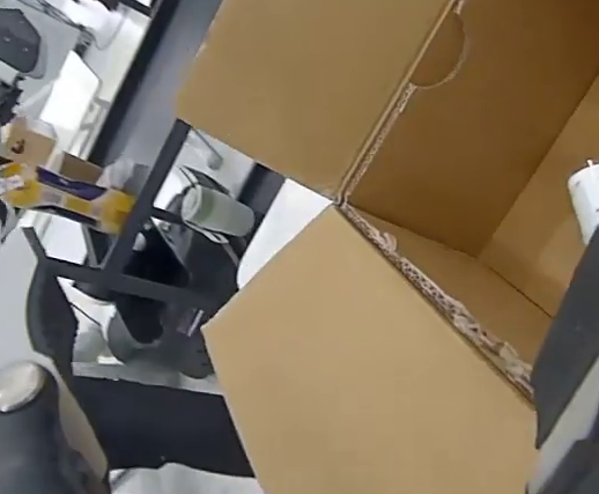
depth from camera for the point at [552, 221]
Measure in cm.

Depth: 40.5 cm.

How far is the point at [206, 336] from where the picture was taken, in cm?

Maybe 37.6 cm.

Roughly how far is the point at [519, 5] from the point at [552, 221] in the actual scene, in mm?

About 160 mm.

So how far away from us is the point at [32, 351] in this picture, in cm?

Looks like 9.5 cm.

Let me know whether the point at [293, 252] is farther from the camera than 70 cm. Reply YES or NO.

NO

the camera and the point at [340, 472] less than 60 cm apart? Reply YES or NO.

YES

